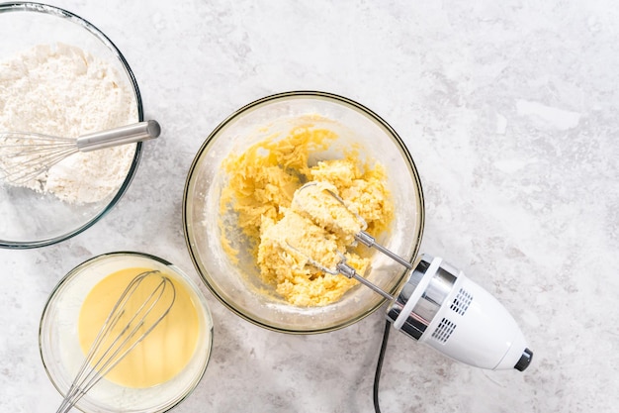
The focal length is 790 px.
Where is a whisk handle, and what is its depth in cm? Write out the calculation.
Pixel: (119, 136)
Edge pixels: (77, 145), (160, 127)
Size in pixels = √((160 − 77)² + (145 − 127)²) = 85 px
True size ≈ 8.3 cm
Depth = focal length × true size ÷ size in pixels = 790 × 8.3 ÷ 85 = 77.1 cm
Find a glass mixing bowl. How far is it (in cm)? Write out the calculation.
Pixel: (246, 269)
Edge pixels: (215, 293), (383, 121)
Size in pixels = √((383 − 215)² + (293 − 121)²) = 240 px
True size ≈ 26.0 cm
Depth = focal length × true size ÷ size in pixels = 790 × 26.0 ÷ 240 = 85.6 cm
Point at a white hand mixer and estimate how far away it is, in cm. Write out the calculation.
Pixel: (434, 301)
Edge pixels: (294, 200), (525, 366)
Size in pixels = √((525 − 294)² + (366 − 200)²) = 284 px
True size ≈ 28.9 cm
Depth = focal length × true size ÷ size in pixels = 790 × 28.9 ÷ 284 = 80.4 cm
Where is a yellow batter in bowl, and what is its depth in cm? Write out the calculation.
Pixel: (289, 224)
Edge pixels: (277, 135), (330, 303)
Size in pixels = √((330 − 277)² + (303 − 135)²) = 176 px
True size ≈ 19.5 cm
Depth = focal length × true size ÷ size in pixels = 790 × 19.5 ÷ 176 = 87.5 cm
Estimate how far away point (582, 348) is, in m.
0.927
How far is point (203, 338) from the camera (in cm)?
89.1
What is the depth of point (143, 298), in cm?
89.5
